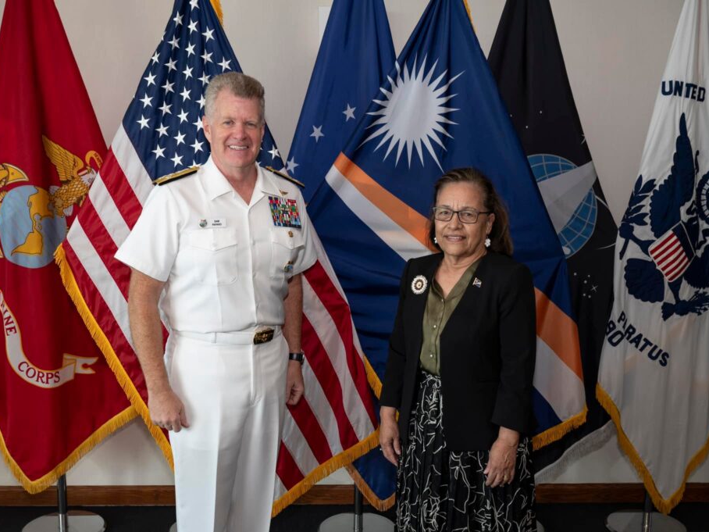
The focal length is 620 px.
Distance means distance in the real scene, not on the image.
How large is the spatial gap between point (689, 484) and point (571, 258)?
1437mm

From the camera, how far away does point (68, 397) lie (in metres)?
2.45

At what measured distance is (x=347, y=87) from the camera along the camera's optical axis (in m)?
2.54

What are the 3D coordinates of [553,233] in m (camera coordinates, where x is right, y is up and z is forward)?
(0.74, 0.12, 2.32)

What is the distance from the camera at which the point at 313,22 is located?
2838 millimetres

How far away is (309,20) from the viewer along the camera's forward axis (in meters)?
2.84

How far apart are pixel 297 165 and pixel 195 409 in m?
1.15

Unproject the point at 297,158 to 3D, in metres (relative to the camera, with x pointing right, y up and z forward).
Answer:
(-0.23, 0.44, 2.51)

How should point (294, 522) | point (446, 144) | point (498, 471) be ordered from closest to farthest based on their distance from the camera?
point (498, 471) → point (446, 144) → point (294, 522)

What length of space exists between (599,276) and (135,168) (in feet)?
6.15

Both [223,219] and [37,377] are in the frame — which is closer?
[223,219]

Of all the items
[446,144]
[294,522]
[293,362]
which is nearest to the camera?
[293,362]

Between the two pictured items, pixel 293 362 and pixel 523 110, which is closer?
pixel 293 362

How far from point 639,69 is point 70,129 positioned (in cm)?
253

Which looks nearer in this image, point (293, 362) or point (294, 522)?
point (293, 362)

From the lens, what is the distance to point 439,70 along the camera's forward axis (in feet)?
7.74

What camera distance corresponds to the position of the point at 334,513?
115 inches

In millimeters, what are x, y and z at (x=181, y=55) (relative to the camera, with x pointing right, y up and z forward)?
(-659, 804, 2357)

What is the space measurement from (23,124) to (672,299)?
261 centimetres

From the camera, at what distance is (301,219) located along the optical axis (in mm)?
1940

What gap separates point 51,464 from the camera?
2.41 m

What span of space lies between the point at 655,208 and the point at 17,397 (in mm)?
2612

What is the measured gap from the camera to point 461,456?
5.30 feet
